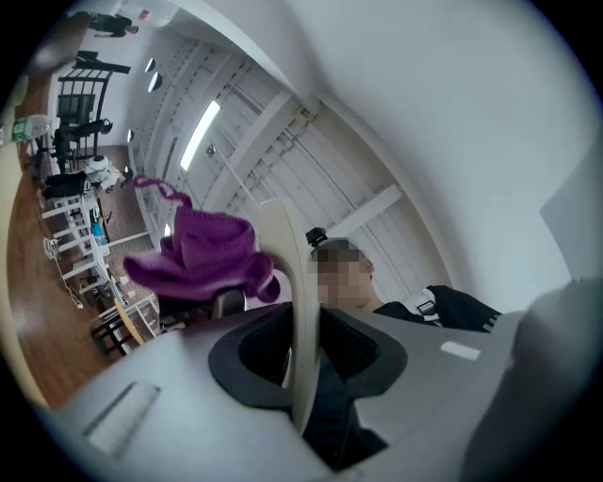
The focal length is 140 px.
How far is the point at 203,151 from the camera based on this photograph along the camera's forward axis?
7.766 ft

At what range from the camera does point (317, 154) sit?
1718 mm

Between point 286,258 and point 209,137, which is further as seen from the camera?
point 209,137

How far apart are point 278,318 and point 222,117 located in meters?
3.353

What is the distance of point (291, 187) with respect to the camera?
1.966 m

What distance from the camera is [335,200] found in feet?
5.935

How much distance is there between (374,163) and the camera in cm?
150.3

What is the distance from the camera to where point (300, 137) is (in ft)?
5.615

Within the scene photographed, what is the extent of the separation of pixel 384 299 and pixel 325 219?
157.2 centimetres

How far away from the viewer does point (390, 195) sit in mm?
1375

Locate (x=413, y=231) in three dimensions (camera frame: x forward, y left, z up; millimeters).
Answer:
(1556, -1409, 68)

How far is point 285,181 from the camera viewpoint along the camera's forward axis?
6.456 ft

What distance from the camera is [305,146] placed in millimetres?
1729

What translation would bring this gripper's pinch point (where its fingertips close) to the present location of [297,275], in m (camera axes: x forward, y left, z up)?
(-0.016, 0.012, 0.027)

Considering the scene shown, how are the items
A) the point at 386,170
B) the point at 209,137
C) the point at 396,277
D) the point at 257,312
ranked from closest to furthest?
the point at 257,312, the point at 386,170, the point at 396,277, the point at 209,137

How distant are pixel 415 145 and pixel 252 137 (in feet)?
5.814

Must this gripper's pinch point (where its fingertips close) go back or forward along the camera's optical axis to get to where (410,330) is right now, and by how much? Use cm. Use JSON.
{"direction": "back", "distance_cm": 5.6}

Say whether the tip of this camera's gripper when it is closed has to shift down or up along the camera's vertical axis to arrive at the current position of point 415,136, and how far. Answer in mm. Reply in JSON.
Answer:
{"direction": "up", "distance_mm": 708}

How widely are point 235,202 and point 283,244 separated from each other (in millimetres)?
2740

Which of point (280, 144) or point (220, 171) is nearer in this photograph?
point (280, 144)

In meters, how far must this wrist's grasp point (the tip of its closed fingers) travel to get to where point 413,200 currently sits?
1.483

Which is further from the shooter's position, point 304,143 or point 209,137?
point 209,137

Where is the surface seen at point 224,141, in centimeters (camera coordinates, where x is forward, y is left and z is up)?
(212.8, 144.3, 174.7)

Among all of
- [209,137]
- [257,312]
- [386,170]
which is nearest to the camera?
[257,312]

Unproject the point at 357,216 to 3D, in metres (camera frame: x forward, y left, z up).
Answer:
(1.564, -0.624, 0.235)

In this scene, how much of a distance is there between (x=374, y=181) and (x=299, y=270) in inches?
72.89

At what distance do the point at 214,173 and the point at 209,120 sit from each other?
3.763 ft
